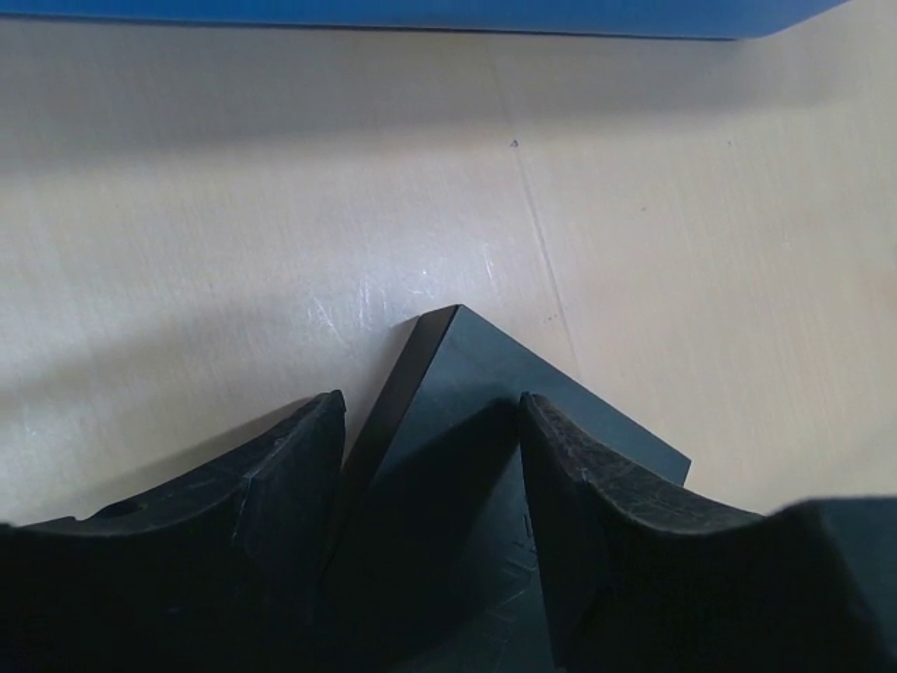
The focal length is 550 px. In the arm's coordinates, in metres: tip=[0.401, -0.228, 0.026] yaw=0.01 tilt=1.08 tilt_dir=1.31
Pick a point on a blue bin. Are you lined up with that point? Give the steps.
Blue bin: pixel (711, 20)
Spot straight below the gripper: (430, 404)
Gap right in the picture ≈ 0.105 m
Gap up in the picture ≈ 0.140 m
Picture right, in the arm's axes = (cos(yaw), sin(yaw)) = (cos(0.01), sin(0.01)) = (1.000, 0.010)
Picture up, in the arm's axes = (-sin(yaw), cos(yaw)) = (-0.010, 1.000)
Move = gap right × picture right + gap up × picture up = 0.105 × (1.000, 0.010) + 0.140 × (-0.010, 1.000) = (0.104, 0.141) m
Target = tip + move = (0.401, -0.228) + (0.104, 0.141) = (0.505, -0.087) m
Length of the move = √(0.104² + 0.141²) = 0.175 m
Lined up (within 0.02 m)? 0.175 ≥ 0.02, so no
